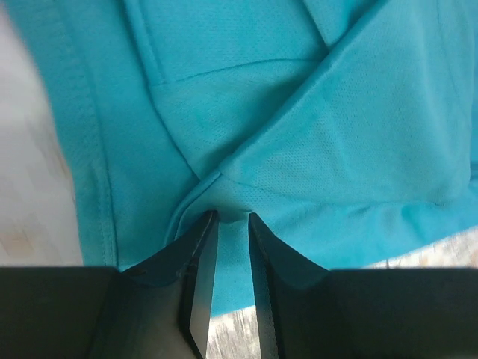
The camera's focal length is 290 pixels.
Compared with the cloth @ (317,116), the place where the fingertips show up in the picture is lower.
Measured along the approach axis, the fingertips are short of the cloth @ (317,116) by 0.7 in.
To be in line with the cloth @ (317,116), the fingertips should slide 1.5 in to the right.
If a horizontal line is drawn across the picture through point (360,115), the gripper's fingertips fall below it.
